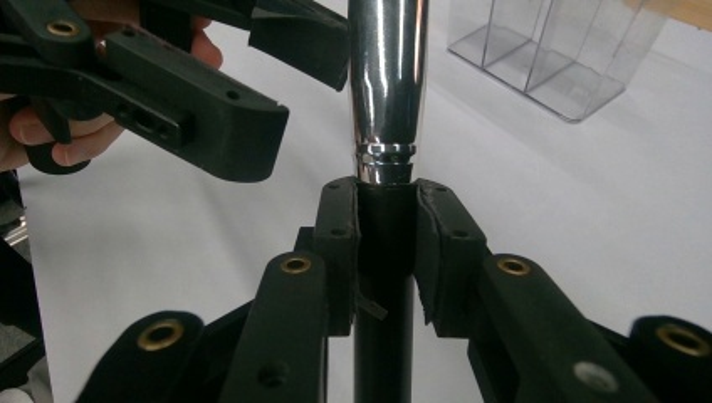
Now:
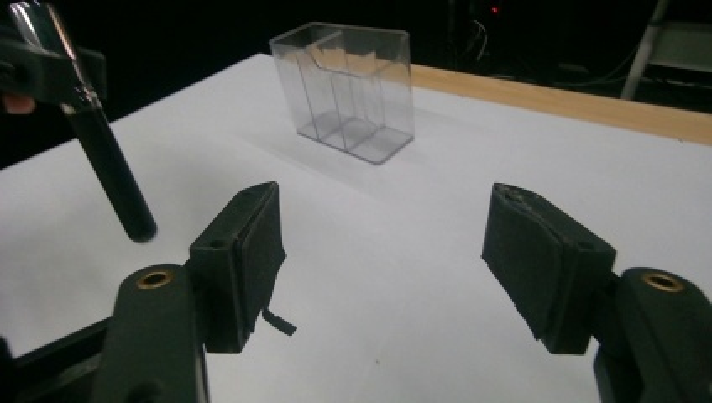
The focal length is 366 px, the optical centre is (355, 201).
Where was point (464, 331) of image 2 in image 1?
out of view
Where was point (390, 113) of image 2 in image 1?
[624, 52]
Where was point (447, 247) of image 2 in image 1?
[694, 281]
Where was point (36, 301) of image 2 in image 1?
[147, 232]
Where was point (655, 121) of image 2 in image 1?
out of view
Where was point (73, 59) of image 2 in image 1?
moved
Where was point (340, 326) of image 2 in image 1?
hidden
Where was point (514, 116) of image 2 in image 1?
out of view
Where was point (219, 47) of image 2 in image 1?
out of view
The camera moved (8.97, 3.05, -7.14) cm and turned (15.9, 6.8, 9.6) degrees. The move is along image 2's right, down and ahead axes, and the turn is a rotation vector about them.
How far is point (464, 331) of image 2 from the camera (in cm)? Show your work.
In image 1: out of view, so can't triangulate
Estimated depth ~ 20.7 cm
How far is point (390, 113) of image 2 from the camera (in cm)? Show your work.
In image 1: (624, 52)
Lens distortion: small
Without the rotation = (624, 52) rotated by (-15.9, -6.8, -9.6) degrees = (529, 134)
Parallax in x = 529 - 390 = 139 px
Pixels from centre = 529 - 355 = 174 px
Depth = (focal length * move right - pixels from centre * move ahead) / parallax = (366 * 8.97 - 174 * (-7.14)) / 139 = (3283.02 - (-1242.36)) / 139 = 4525.38 / 139 = 32.6 cm
